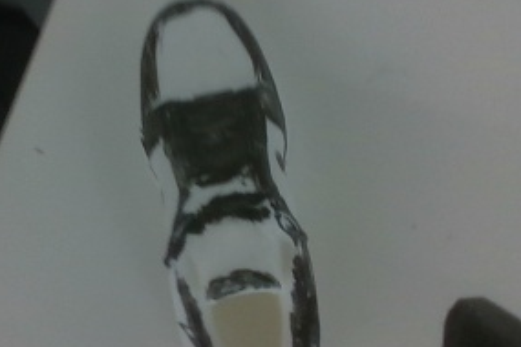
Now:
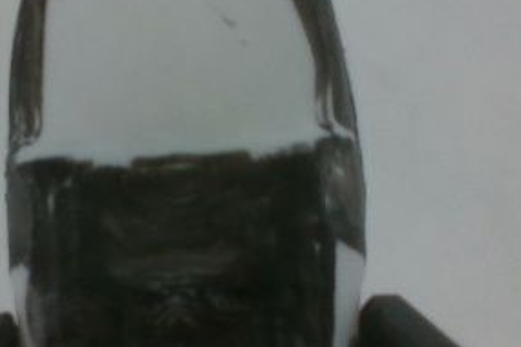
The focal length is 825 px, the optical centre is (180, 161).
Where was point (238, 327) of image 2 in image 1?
moved
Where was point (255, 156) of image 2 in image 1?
moved
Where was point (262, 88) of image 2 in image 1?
moved
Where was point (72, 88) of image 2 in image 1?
moved
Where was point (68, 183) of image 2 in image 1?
moved
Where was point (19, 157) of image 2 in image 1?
moved
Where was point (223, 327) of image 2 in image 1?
moved
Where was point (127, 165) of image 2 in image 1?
moved
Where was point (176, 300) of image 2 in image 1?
moved
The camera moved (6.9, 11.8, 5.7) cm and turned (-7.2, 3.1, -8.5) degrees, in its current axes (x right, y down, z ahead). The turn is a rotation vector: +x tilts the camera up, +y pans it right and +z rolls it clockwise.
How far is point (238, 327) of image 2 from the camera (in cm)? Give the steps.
In image 1: it moved, so can't triangulate
Depth ≈ 9.0 cm
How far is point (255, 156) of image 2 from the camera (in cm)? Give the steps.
In image 1: it moved, so can't triangulate
Depth ≈ 9.5 cm
